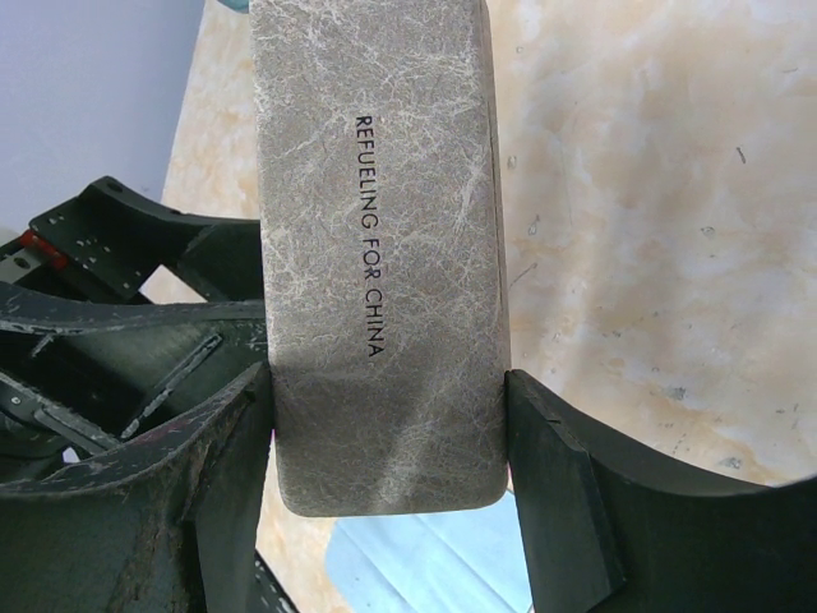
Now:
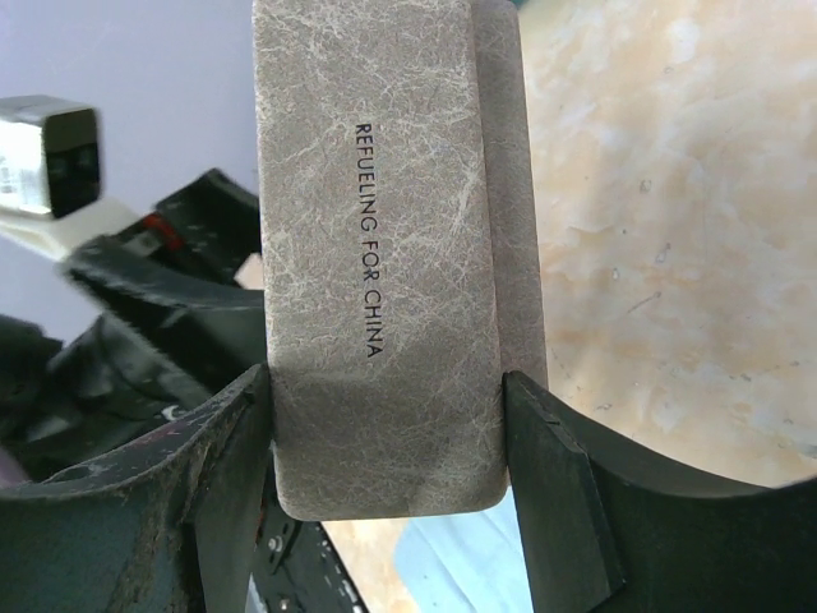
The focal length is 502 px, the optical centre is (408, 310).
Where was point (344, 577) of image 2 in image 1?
[280, 595]
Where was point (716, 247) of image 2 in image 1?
[578, 213]
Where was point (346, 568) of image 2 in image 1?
[281, 586]
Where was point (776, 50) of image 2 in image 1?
[606, 24]
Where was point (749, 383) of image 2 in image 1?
[620, 339]
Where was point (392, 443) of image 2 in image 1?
moved
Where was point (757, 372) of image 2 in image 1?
[625, 327]
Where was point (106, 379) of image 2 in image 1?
out of view
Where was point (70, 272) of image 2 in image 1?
moved
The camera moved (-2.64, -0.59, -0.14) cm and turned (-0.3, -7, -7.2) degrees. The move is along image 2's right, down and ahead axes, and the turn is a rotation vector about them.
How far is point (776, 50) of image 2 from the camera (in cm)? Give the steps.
In image 1: (606, 24)
Lens distortion: small
Corrected for the turn = (606, 24) rotated by (0.3, 7, 7.2) degrees = (719, 35)
Shift in x = 719 − 776 = -57 px
Pixels from centre = 719 − 408 = 311 px
Depth = (focal length × move right − pixels from centre × move ahead) ÷ shift = (502 × (-2.64) − 311 × (-0.14)) ÷ (-57) = (-1325.28 − (-43.54)) ÷ (-57) = -1281.74 ÷ (-57) = 22.5 cm
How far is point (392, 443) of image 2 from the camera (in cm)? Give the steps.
In image 1: it moved, so can't triangulate
Estimated depth ≈ 13.6 cm
